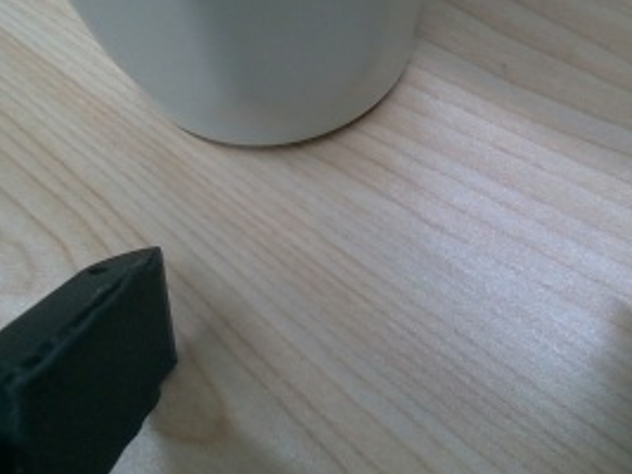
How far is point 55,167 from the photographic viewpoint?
121 mm

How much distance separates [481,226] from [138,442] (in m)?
0.076

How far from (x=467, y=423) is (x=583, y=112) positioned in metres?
0.076

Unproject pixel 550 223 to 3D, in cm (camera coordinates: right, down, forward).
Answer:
(4.9, -0.3, 10.3)

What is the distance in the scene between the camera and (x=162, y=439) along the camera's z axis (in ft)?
0.306

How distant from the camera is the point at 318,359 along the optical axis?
0.097m

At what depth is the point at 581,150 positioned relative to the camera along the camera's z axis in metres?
0.110

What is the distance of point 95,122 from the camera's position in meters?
0.126

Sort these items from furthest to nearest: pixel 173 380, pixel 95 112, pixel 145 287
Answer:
pixel 95 112
pixel 173 380
pixel 145 287

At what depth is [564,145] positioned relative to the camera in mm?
111

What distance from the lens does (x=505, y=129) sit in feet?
0.375

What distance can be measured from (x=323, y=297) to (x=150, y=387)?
0.118 ft

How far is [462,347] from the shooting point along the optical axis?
94mm

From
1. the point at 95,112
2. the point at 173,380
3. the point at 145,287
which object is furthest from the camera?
the point at 95,112

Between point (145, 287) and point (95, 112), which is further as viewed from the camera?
point (95, 112)

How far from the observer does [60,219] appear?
11.5 centimetres

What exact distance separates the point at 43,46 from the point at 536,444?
0.481 feet

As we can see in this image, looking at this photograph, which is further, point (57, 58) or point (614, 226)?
point (57, 58)

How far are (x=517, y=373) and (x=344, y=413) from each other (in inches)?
1.27

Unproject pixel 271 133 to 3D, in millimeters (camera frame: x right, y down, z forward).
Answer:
(-9, -22, 111)

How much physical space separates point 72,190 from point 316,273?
2.26 inches

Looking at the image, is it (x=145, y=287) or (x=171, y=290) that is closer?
(x=145, y=287)

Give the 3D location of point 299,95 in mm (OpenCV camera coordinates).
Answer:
(-3, -28, 102)
